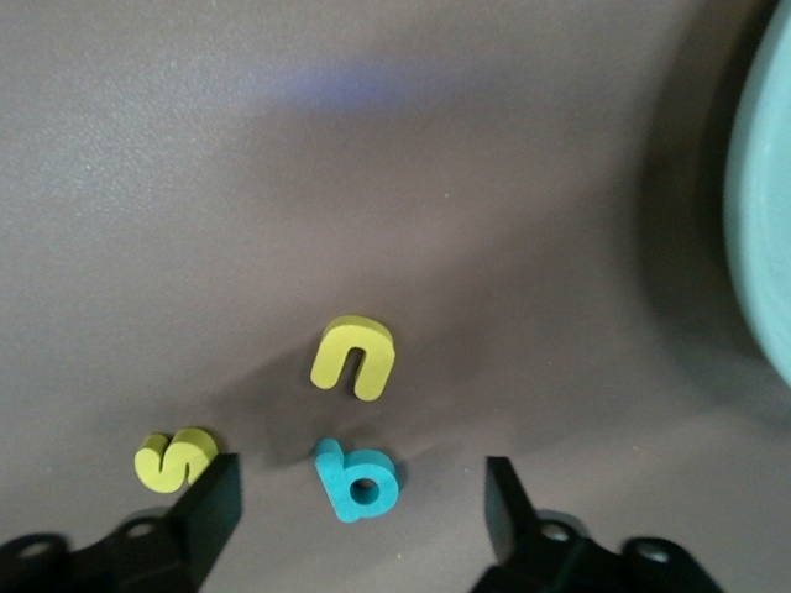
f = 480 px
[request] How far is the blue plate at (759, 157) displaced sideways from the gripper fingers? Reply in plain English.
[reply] 97 mm to the right to line up with the blue plate.
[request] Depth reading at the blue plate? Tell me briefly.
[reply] 113 mm.
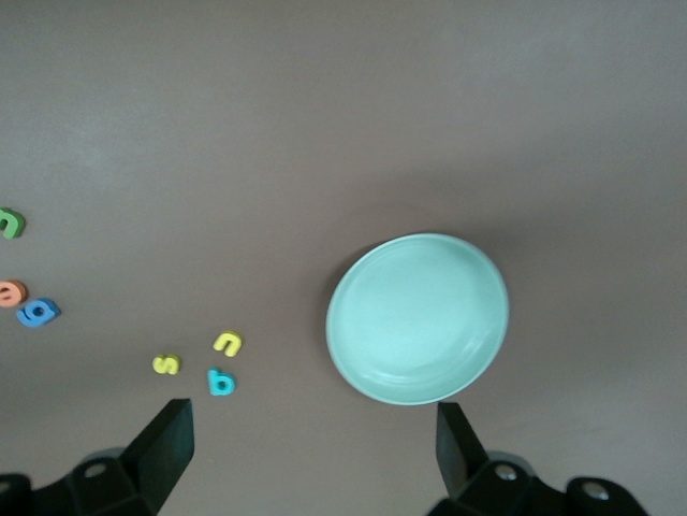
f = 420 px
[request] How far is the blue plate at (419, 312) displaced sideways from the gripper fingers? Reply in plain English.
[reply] 96 mm to the right to line up with the blue plate.
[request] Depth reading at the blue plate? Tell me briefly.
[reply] 467 mm.
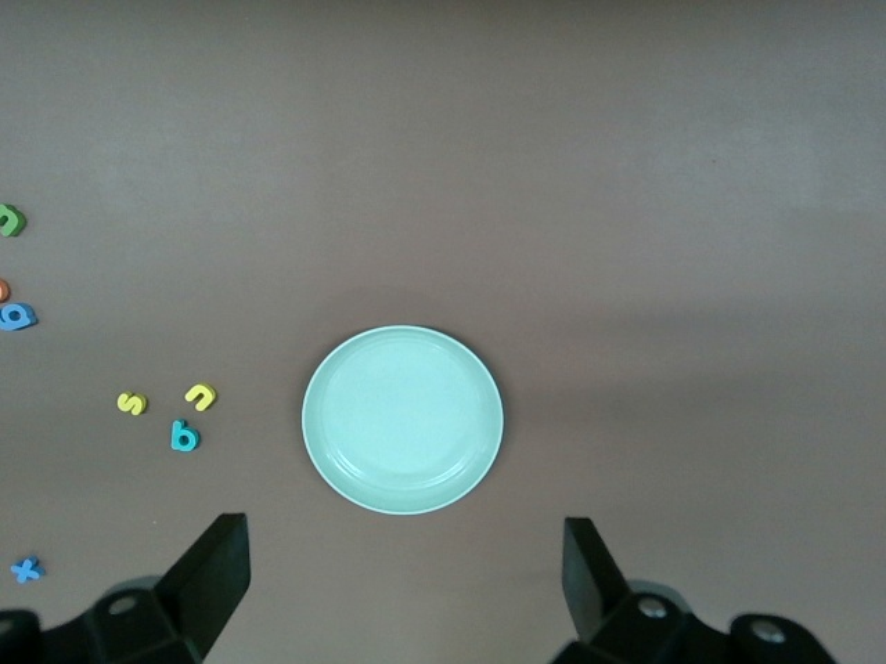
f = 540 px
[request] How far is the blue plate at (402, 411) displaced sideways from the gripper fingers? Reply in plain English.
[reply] 31 mm to the left to line up with the blue plate.
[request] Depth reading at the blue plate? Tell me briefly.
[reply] 549 mm.
